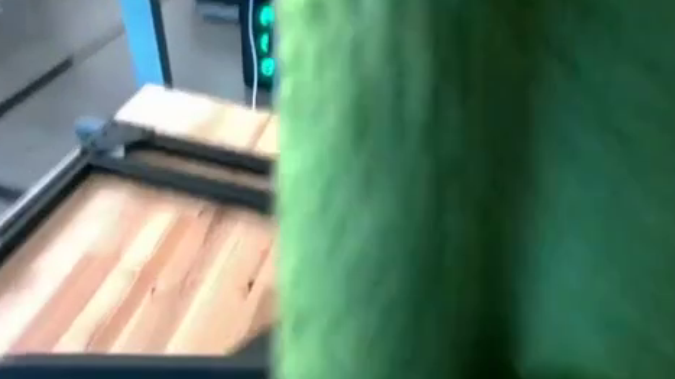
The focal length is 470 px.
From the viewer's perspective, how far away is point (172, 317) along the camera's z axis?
1.391ft

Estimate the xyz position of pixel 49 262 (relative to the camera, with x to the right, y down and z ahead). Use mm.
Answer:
(-275, 70, 456)

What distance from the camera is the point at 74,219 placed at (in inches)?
19.57

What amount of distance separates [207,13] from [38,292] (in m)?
2.730

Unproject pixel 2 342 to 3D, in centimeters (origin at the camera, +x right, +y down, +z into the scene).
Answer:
(-27.8, 12.7, 39.6)

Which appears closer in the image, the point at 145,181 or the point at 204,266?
the point at 204,266

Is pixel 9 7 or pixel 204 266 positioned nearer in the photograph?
pixel 204 266

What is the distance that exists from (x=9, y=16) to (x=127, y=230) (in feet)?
9.660

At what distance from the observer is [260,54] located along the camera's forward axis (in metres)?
1.953

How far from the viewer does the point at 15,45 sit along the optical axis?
2.477 m

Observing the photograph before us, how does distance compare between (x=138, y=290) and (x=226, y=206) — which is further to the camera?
(x=226, y=206)

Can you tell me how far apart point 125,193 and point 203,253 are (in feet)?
0.427

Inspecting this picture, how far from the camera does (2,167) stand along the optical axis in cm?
180.1

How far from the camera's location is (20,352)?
39.0 cm

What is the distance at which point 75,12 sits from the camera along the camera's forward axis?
2.807m

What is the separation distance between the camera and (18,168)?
180.8cm

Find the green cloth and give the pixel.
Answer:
(539, 180)

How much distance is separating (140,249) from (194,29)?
2483 mm
